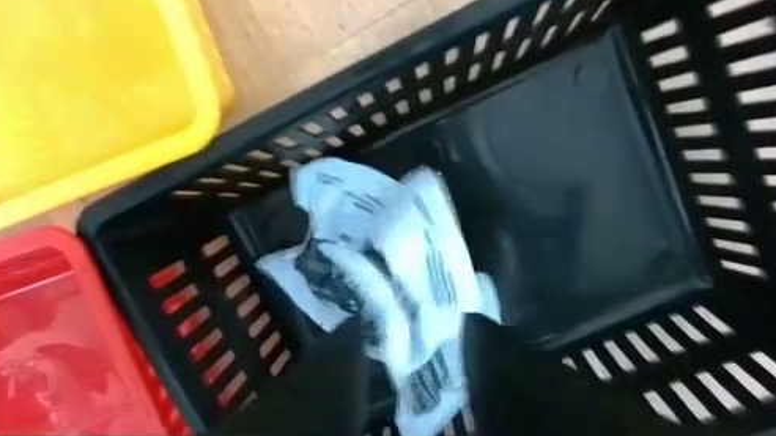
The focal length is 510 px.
Calculate the end-effector-frame translation, excluding approach, that aligns the gripper with the black tray at [676, 197]. Use cm. No need to be exact. Answer in JSON. Count left and down as positive.
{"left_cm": -8, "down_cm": -2}

Would the gripper still be short of the black tray at [676, 197] after advancing 3 cm in the direction it points? Answer in JSON.
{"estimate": true}

Quick one: fingertip distance to the crumpled white packet at [384, 268]? Use cm. No need to be exact. Answer in JSON.
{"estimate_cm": 4}

